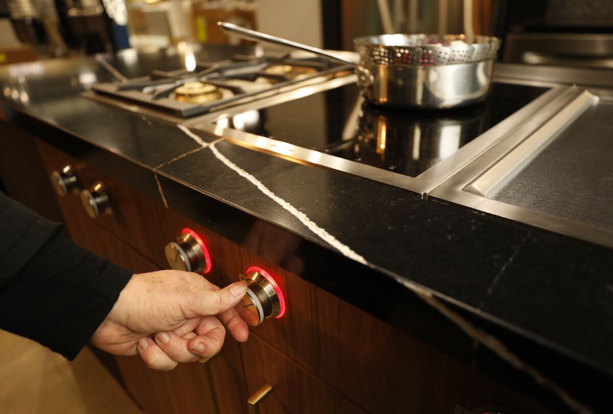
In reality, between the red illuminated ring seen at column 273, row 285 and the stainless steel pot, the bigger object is the stainless steel pot.
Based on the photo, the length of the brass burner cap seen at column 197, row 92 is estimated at 0.077 metres.
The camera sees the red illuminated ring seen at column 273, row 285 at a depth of 0.621 metres.
